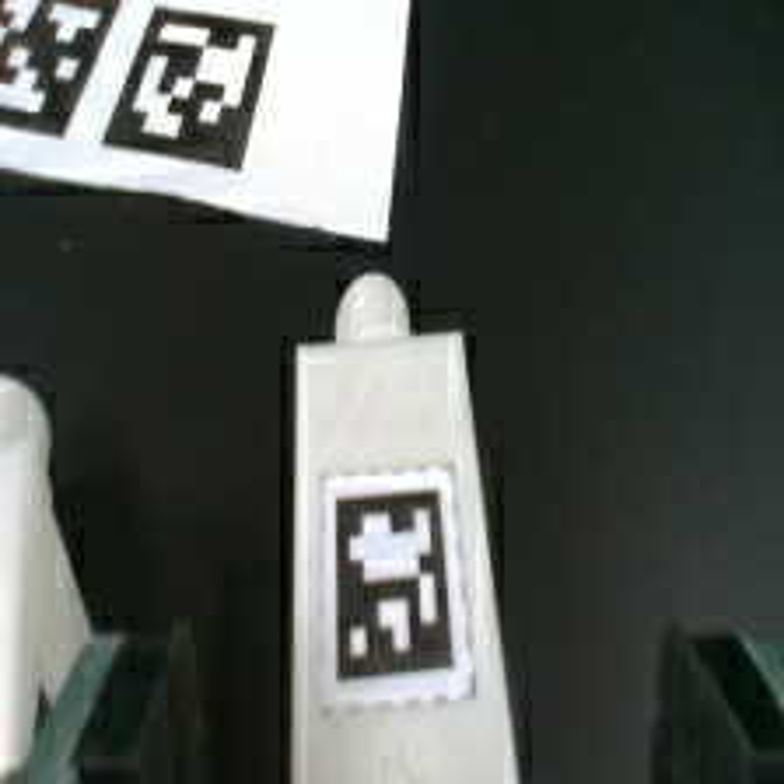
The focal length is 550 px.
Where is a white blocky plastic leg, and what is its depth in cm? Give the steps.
Position in the image: (397, 663)
Opposite edges: (295, 530), (484, 530)
Size in the image = 484 − 295 = 189 px
Real size ≈ 3.5 cm
Distance = focal length × real size / size in the image = 550 × 3.5 / 189 = 10.2 cm
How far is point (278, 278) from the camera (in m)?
0.168
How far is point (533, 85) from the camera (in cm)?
20.8
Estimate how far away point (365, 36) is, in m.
0.213
